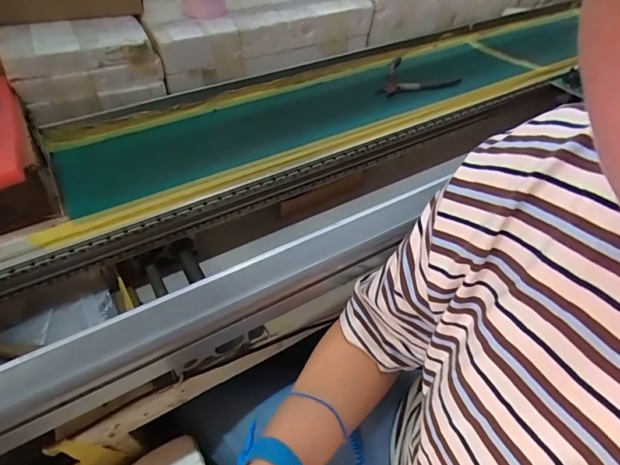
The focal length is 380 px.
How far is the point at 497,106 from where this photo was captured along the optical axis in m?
0.666

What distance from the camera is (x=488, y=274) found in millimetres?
251

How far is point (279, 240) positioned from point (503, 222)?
0.357 m

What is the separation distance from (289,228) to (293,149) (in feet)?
0.399

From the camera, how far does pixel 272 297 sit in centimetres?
36.4

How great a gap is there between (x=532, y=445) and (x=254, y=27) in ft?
2.290

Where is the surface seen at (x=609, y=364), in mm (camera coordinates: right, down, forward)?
(138, 61, 186)

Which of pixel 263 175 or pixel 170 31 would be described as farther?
pixel 170 31

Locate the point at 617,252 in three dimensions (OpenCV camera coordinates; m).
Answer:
(0.143, 0.009, 0.188)

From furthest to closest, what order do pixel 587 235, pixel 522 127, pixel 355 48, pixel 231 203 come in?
pixel 355 48 > pixel 231 203 > pixel 522 127 > pixel 587 235

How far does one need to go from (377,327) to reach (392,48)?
1.841 ft

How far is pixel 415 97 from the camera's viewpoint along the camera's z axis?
0.617 m

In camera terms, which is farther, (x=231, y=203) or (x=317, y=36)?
(x=317, y=36)

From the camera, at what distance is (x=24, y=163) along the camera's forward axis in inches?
16.28

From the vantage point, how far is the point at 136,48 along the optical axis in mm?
579

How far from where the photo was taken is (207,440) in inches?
19.68

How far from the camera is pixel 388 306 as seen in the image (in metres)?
0.333

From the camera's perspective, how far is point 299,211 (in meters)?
0.582

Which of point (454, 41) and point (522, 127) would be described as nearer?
point (522, 127)

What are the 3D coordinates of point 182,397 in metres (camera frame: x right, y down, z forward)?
(-0.148, 0.189, 0.419)

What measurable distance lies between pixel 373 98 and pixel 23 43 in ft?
1.734

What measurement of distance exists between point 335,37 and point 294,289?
2.015ft

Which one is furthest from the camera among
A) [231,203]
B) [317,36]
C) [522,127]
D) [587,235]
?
[317,36]
